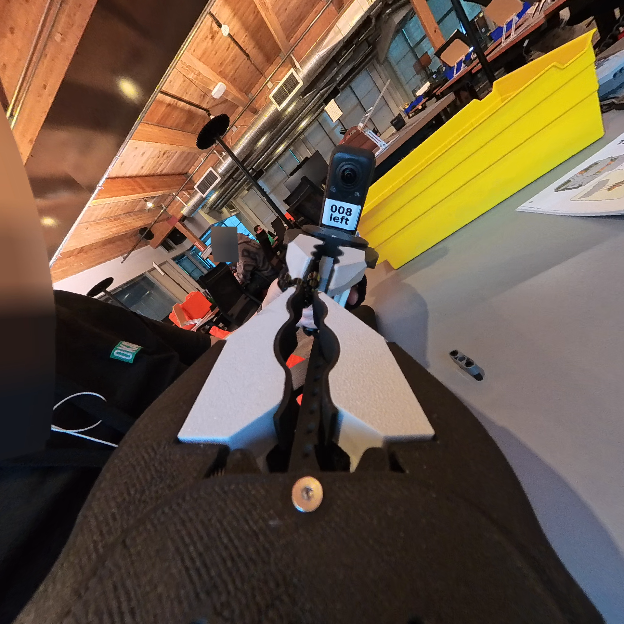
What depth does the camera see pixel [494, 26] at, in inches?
It's 173.7 inches away.

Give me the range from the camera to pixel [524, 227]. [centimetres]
Somewhere near 27.2 centimetres.

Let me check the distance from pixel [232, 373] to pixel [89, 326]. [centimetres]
About 32.4 centimetres, straight-line.

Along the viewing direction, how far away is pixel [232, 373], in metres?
0.082 metres or so.

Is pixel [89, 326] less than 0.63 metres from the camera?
Yes

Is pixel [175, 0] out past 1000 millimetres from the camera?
Yes

